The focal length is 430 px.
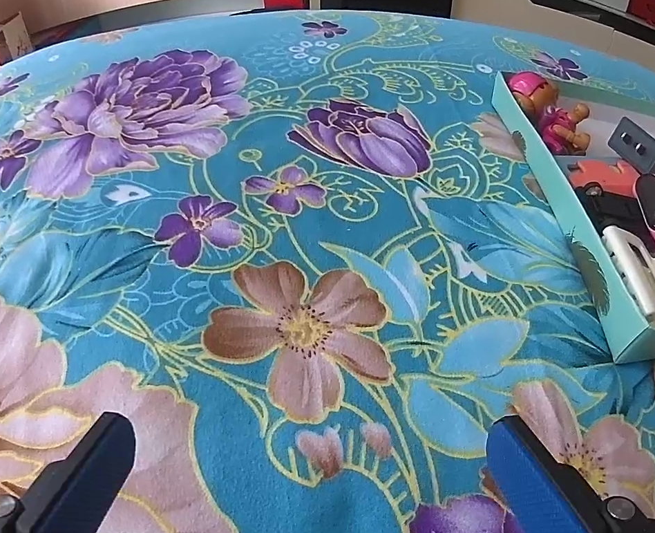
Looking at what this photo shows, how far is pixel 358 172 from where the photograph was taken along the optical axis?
0.244 meters

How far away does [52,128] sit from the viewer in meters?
0.278

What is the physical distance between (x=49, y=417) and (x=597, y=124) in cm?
42.7

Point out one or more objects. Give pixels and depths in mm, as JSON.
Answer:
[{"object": "floral cloth", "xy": [176, 234], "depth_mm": 205}]

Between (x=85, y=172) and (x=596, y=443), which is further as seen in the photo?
(x=85, y=172)

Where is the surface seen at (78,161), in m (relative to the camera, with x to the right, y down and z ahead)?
(-0.169, -0.075, 0.249)

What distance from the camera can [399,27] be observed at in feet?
1.267

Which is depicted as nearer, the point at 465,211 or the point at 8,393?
the point at 8,393

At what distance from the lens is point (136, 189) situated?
0.753 feet

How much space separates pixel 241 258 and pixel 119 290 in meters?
0.060

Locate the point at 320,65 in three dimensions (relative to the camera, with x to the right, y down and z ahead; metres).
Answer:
(-0.004, -0.170, 0.330)

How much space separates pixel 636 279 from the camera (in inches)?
6.15

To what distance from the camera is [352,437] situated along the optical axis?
5.63 inches

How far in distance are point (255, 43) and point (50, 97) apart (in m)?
0.204

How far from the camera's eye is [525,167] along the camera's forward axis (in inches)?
10.06

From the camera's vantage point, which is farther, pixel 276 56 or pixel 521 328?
pixel 276 56

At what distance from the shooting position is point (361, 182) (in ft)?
0.780

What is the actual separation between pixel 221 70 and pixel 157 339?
0.845 ft
